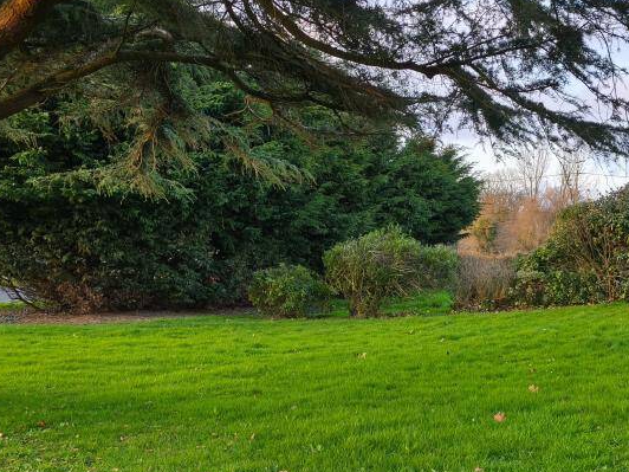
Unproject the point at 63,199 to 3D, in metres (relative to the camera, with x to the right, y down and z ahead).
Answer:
(-4.59, -0.67, 14.18)

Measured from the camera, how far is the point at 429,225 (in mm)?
20686

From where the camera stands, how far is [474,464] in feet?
15.0

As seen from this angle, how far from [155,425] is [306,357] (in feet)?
9.10

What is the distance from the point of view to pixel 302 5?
565cm

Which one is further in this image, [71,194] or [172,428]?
[71,194]

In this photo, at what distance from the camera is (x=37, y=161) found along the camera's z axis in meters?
13.7

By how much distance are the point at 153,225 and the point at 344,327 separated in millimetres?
5305

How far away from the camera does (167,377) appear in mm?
7699

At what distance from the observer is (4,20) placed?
18.5ft

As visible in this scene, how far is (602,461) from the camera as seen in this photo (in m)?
4.47

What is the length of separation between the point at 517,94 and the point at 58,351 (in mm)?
6903

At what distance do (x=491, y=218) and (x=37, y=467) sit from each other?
28.8 meters

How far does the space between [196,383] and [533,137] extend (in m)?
3.99

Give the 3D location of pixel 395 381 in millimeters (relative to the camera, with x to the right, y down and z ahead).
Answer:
(766, 1362, 6946)

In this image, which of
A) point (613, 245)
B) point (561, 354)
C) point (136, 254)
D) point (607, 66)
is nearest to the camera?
point (607, 66)

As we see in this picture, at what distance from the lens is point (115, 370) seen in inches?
324

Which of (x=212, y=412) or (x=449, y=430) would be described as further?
(x=212, y=412)

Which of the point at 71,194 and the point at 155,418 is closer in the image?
the point at 155,418

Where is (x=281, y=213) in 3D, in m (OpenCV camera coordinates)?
(-0.70, -0.50, 16.80)

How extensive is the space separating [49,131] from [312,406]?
937 centimetres

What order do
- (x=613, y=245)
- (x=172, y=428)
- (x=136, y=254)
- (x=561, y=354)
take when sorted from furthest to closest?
(x=136, y=254)
(x=613, y=245)
(x=561, y=354)
(x=172, y=428)

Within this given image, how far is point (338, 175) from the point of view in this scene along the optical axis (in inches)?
722
